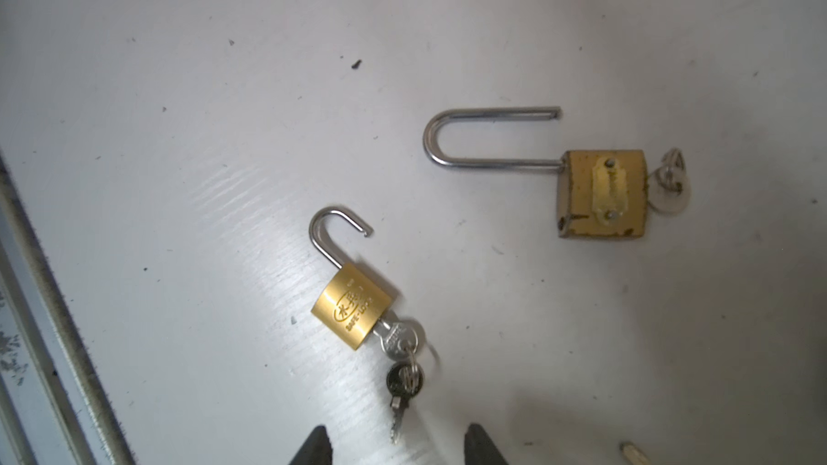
If the small silver key at (404,380) were picked up and set down at the long-shackle brass padlock at (603,200), it would have traveled across the image to the right.
In this shot, the vertical image direction of the small silver key at (404,380) with respect to the long-shackle brass padlock at (603,200) is down.
